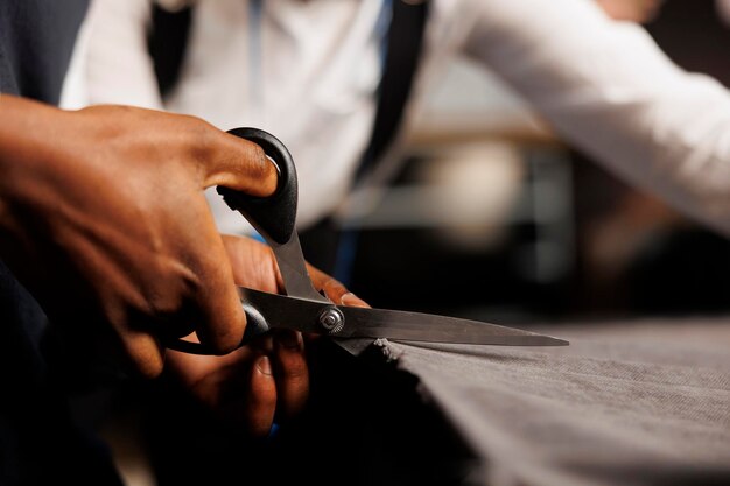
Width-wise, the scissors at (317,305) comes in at 0.09 meters.
